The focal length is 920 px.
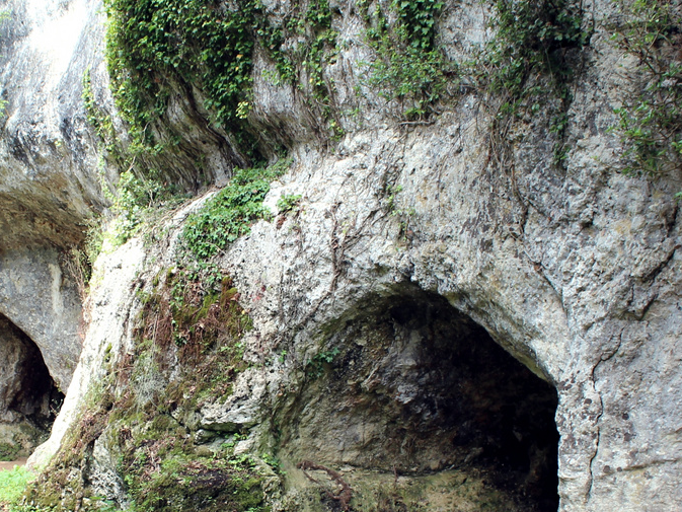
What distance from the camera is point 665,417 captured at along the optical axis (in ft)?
28.2

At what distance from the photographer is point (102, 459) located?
1219cm

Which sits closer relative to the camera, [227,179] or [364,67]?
[364,67]

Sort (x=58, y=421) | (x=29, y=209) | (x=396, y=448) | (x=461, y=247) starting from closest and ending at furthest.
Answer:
(x=461, y=247), (x=396, y=448), (x=58, y=421), (x=29, y=209)

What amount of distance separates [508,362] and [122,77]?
271 inches

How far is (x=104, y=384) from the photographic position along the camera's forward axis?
516 inches

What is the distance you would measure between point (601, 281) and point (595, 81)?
1.77 m

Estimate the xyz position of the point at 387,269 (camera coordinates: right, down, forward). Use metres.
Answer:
(0.50, 0.16, 10.87)

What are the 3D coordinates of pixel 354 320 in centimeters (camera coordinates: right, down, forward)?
(13, 81, 1164)

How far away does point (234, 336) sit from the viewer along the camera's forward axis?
11788 mm

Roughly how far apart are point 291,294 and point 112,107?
506 cm

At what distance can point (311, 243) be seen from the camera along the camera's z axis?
1149 centimetres

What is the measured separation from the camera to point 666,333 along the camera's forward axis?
8.64 metres

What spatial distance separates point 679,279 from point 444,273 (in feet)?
8.20

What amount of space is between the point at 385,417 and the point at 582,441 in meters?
3.63

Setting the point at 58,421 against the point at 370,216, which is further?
the point at 58,421

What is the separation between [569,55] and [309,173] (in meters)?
3.96

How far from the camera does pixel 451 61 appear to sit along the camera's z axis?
10.3m

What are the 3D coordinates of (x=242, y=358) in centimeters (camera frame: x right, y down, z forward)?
(-125, 130, 1164)

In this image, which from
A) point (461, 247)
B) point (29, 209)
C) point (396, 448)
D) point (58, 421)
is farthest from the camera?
point (29, 209)

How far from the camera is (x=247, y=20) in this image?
39.7 ft

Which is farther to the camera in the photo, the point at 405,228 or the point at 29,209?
the point at 29,209

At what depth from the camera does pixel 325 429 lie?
1202cm
